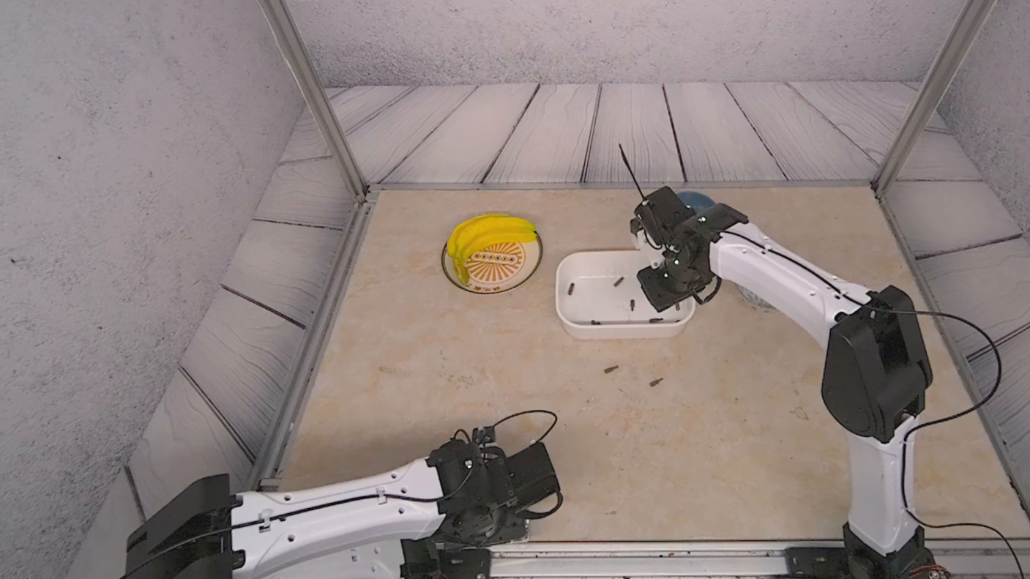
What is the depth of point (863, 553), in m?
0.655
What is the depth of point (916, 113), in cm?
110.5
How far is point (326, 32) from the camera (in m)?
0.988
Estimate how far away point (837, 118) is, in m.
1.144
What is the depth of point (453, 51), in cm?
102.8
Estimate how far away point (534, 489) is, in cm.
63.9
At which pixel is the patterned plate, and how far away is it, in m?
(493, 269), 1.083 m
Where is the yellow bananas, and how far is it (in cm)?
(468, 235), 107.5 cm
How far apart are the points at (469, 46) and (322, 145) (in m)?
0.382
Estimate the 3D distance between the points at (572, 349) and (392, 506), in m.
0.486
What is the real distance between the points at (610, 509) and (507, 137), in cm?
73.1
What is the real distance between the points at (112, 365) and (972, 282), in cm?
128.1
